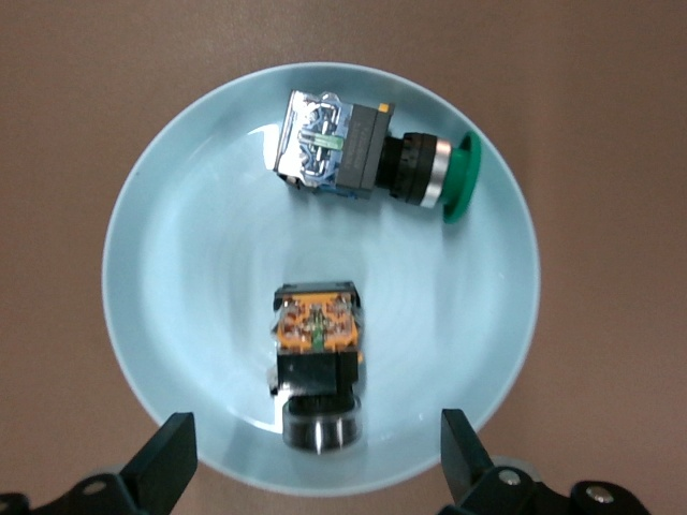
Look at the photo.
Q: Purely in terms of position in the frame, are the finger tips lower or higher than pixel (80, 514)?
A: In the frame, the finger tips appear higher than pixel (80, 514).
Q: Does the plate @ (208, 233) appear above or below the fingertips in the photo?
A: The plate @ (208, 233) appears above the fingertips in the photo.
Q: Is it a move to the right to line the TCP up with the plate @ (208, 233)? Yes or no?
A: no
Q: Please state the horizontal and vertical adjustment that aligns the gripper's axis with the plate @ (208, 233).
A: The in-plane displacement from the gripper axis to the plate @ (208, 233) amounts to 52 millimetres to the left and 73 millimetres up.
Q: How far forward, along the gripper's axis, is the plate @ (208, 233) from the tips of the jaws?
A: In the gripper's forward direction, the gap from the tips to the plate @ (208, 233) measures 30 millimetres.
